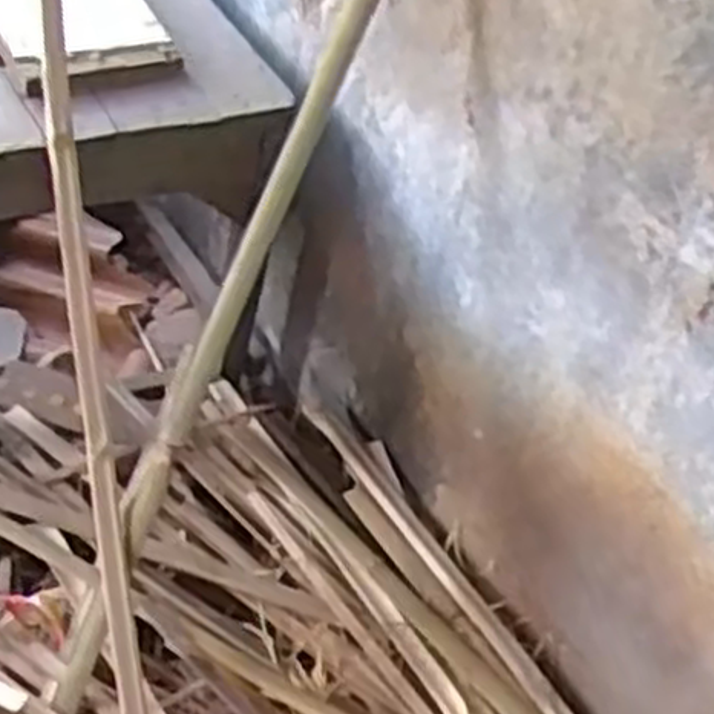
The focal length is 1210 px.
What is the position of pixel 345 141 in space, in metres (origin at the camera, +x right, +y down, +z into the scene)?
(-0.011, -0.200, 1.134)

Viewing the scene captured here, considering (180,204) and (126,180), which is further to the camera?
(180,204)

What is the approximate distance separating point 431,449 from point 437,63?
38.7cm

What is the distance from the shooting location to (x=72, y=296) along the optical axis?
1.021 m

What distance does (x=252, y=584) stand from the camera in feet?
3.673

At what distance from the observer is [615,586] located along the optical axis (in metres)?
1.020

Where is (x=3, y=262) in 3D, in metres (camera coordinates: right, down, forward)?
(-0.430, -0.115, 1.446)

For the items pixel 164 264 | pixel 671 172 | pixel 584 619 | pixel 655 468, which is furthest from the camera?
pixel 164 264

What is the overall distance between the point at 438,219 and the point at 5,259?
634mm

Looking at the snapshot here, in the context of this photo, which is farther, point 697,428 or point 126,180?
point 126,180

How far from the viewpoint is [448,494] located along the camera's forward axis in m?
1.190

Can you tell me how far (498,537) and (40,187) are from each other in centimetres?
52.5

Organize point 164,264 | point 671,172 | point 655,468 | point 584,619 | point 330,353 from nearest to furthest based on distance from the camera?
1. point 671,172
2. point 655,468
3. point 584,619
4. point 330,353
5. point 164,264

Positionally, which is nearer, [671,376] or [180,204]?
[671,376]

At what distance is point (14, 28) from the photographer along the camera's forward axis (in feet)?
3.388

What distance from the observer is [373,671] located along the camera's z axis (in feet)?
3.559

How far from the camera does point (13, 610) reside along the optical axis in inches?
41.64

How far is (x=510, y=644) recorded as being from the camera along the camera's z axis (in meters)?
1.114

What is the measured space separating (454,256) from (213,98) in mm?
257

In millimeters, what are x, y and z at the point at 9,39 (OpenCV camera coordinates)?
(-303, -277, 1046)

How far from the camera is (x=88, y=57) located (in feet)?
3.434

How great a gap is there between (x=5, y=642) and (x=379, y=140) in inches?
22.02

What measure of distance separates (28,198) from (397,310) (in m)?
0.371
